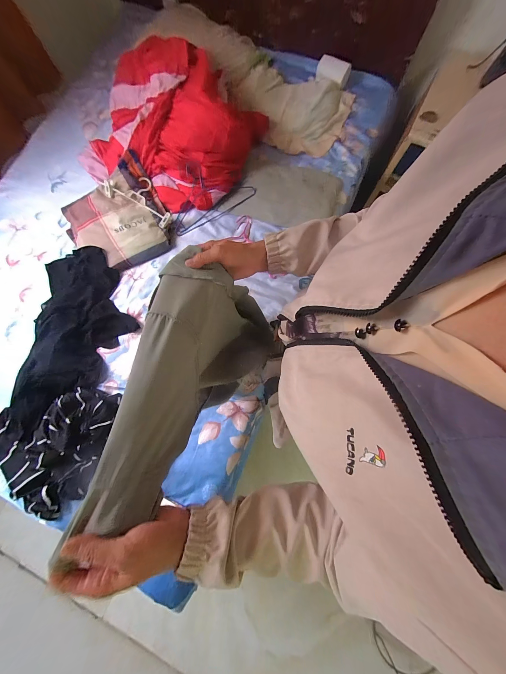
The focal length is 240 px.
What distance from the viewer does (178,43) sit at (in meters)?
1.015

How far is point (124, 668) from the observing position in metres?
1.067

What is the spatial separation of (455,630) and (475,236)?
23.9 centimetres

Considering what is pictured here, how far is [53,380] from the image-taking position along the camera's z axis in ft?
2.751

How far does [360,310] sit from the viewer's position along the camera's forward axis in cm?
22.1

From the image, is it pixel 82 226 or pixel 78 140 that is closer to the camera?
pixel 82 226

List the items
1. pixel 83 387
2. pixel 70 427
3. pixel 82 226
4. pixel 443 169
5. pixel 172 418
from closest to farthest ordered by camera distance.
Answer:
pixel 443 169 < pixel 172 418 < pixel 70 427 < pixel 83 387 < pixel 82 226

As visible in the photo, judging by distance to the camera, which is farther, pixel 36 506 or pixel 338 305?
pixel 36 506

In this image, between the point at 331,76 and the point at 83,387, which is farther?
the point at 331,76

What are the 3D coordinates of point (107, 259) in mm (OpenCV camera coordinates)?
(-571, -305, 926)

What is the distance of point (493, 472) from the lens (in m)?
0.125

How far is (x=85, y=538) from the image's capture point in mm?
245

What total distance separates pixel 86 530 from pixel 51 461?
2.410 ft

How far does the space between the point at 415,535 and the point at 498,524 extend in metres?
0.063

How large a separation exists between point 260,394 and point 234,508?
55.2 centimetres

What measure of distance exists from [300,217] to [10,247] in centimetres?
122.7

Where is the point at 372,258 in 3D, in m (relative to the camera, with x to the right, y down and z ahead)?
(0.120, -0.080, 0.237)

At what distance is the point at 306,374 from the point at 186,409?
8.59 inches

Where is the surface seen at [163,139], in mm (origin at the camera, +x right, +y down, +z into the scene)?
(-340, -753, 899)

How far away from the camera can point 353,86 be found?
1.115 metres

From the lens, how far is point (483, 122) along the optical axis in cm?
17.5

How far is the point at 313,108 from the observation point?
106.7 centimetres

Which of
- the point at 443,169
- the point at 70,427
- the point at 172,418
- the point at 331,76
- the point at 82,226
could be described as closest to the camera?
the point at 443,169
